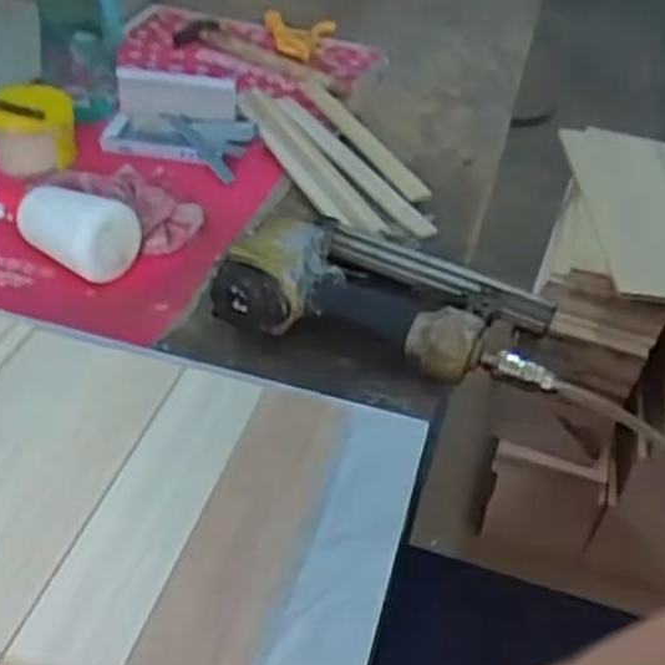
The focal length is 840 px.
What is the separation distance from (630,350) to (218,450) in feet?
1.17

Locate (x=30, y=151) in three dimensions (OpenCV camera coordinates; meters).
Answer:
(-0.281, -0.169, 0.781)

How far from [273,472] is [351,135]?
1.591 ft

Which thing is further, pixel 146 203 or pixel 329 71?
pixel 329 71

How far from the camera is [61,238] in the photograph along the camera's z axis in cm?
65.5

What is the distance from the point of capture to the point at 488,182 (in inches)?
36.11

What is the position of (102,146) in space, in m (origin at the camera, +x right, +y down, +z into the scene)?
(-0.232, -0.188, 0.848)

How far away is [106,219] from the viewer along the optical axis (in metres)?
0.66

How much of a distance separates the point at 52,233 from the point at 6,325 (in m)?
0.10

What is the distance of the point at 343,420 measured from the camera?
0.56 meters

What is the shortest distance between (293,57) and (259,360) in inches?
22.75

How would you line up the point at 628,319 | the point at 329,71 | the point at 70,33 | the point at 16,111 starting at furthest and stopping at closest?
the point at 329,71
the point at 70,33
the point at 16,111
the point at 628,319

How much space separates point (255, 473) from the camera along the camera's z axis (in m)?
0.51

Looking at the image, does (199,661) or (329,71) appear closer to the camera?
(199,661)

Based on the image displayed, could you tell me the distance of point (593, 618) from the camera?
0.79 meters

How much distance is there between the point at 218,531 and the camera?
481 mm

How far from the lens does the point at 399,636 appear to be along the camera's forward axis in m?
0.80

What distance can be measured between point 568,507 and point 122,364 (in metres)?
0.45

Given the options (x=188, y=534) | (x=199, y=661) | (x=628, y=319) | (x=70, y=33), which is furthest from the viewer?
(x=70, y=33)

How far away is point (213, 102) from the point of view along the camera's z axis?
889 mm

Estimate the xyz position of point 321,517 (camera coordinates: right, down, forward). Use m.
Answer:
(-0.006, 0.110, 0.495)

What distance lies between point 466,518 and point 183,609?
1.994 ft

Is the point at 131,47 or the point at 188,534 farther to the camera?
the point at 131,47
